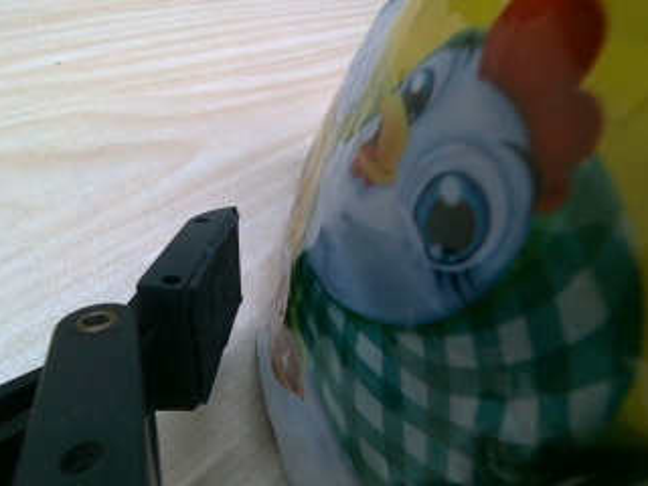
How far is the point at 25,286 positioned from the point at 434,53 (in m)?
0.105

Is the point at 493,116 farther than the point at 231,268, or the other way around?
the point at 231,268

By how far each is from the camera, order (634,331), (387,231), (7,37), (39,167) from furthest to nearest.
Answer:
(7,37) > (39,167) > (387,231) > (634,331)

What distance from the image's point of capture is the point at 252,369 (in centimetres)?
11.0

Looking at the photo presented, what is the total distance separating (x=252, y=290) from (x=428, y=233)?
7.0 cm

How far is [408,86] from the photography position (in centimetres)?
6.5

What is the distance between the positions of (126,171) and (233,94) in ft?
0.201

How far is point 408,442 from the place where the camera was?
0.065 metres

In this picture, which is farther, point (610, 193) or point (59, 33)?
point (59, 33)

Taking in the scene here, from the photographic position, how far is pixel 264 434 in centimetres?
10.3

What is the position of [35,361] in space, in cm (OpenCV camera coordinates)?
(-6.4, 2.6, 9.7)

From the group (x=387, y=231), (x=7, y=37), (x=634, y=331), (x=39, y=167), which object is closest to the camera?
(x=634, y=331)

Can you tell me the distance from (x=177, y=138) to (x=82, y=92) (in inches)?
1.41

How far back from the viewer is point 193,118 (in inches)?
6.35

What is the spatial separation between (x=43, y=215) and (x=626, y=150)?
5.12 inches

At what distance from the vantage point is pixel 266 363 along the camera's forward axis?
10.2 cm

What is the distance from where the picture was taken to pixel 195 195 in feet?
0.460

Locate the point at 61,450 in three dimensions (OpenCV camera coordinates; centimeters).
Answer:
(-2.8, 2.2, 4.6)

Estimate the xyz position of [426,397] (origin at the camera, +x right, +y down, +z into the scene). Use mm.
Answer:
(15, 22, 62)

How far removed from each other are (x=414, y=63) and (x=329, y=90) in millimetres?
147

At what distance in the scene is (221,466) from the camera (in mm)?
97

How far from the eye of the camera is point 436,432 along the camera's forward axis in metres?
0.061
